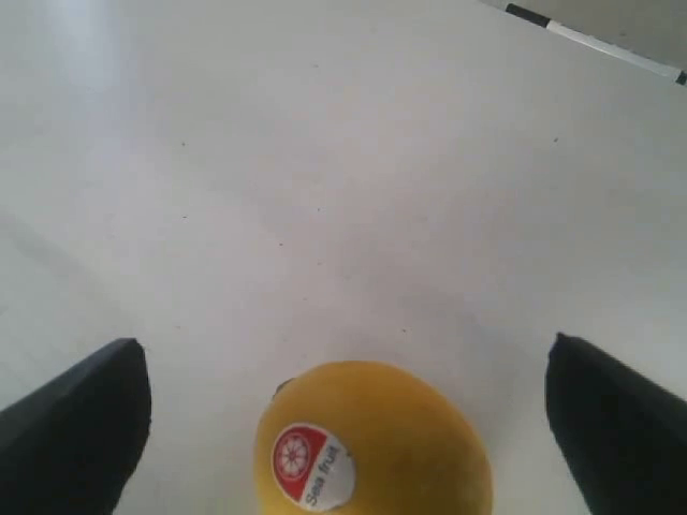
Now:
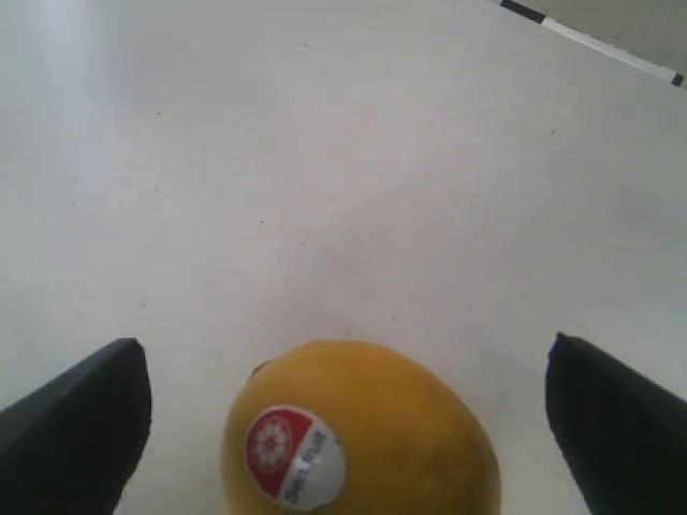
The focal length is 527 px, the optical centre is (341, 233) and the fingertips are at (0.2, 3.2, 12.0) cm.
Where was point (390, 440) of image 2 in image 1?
[392, 452]
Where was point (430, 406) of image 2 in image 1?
[430, 421]
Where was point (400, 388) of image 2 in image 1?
[403, 406]
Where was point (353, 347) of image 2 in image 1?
[364, 369]
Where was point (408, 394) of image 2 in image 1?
[410, 411]
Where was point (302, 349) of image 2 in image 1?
[318, 371]
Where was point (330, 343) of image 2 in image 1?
[342, 366]
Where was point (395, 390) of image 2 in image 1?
[398, 407]
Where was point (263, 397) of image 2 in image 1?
[286, 415]
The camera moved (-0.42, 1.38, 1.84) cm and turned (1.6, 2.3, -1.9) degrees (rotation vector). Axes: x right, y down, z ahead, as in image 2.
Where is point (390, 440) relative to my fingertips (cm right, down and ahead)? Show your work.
Match in image 1: (392, 452)
Lens distortion: small
Without the rotation = (392, 452) rotated by (-1.6, -2.3, 1.9) degrees = (364, 470)
Parallax in y = 470 - 440 = 30 px
Pixels from centre = 470 - 233 = 237 px
Depth = (focal length · move down - pixels from centre · move ahead) / parallax = (527 · 1.38 - 237 · 1.84) / 30 = (727.26 - 436.08) / 30 = 291.18 / 30 = 9.7 cm
Right of the camera = (x - centre x) · depth / focal length = (390 - 341) · 9.7 / 527 = 0.9 cm
Down from the camera = (y - centre y) · depth / focal length = (440 - 233) · 9.7 / 527 = 3.8 cm
Offset = (right, down, depth) - fingertips = (0.9, 3.8, 9.7) - (0.2, 3.2, 12.0) = (0.7, 0.6, -2.3) cm
Is that point where the fingertips would close? yes
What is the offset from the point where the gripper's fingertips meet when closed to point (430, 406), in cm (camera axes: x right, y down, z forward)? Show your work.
Match in image 1: (430, 421)
Lens distortion: small
Without the rotation = (430, 421) rotated by (-1.6, -2.3, 1.9) degrees = (403, 439)
Parallax in y = 439 - 406 = 33 px
Pixels from centre = 439 - 233 = 206 px
Depth = (focal length · move down - pixels from centre · move ahead) / parallax = (527 · 1.38 - 206 · 1.84) / 33 = (727.26 - 379.04) / 33 = 348.22 / 33 = 10.6 cm
Right of the camera = (x - centre x) · depth / focal length = (430 - 341) · 10.6 / 527 = 1.8 cm
Down from the camera = (y - centre y) · depth / focal length = (406 - 233) · 10.6 / 527 = 3.5 cm
Offset = (right, down, depth) - fingertips = (1.8, 3.5, 10.6) - (0.2, 3.2, 12.0) = (1.6, 0.3, -1.4) cm
Is that point where the fingertips would close? yes
